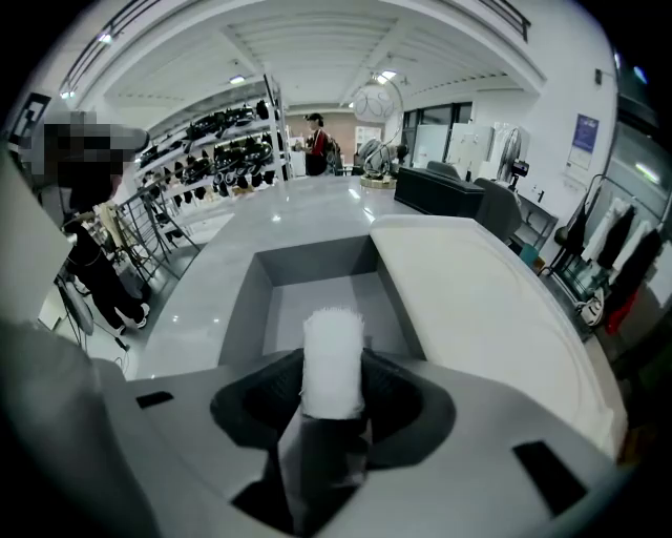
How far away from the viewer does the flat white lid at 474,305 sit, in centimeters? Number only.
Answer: 8.3
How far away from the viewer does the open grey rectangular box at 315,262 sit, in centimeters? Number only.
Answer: 16.9
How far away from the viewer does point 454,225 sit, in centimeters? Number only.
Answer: 14.8
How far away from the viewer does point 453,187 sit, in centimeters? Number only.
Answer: 25.7
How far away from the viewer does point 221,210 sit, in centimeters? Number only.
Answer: 147.8
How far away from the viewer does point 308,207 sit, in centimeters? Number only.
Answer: 38.6
